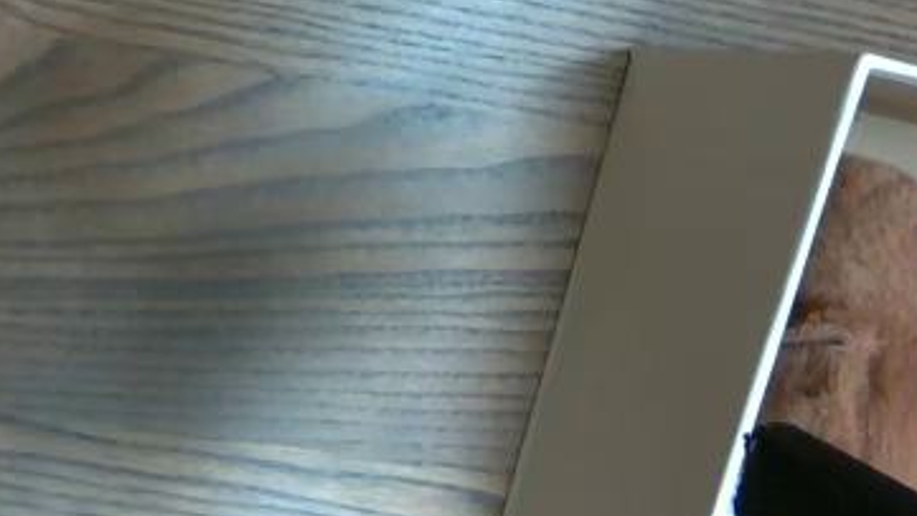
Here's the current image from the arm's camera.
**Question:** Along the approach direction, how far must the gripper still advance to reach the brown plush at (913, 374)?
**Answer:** 61 millimeters.

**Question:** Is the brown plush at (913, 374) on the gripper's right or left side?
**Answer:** Right.

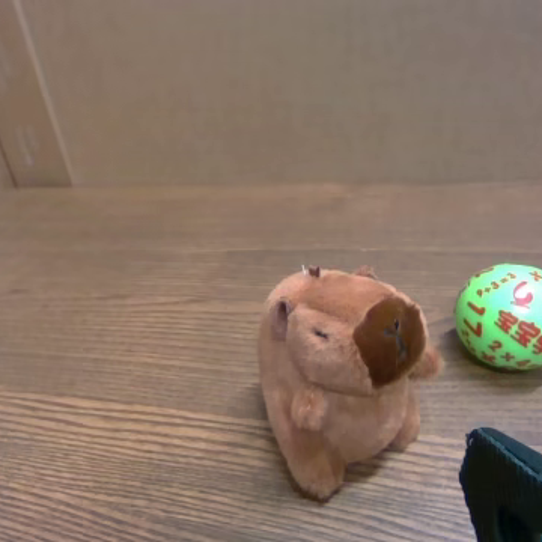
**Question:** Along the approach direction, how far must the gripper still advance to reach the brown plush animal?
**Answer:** 104 millimeters.

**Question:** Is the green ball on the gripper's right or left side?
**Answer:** Right.

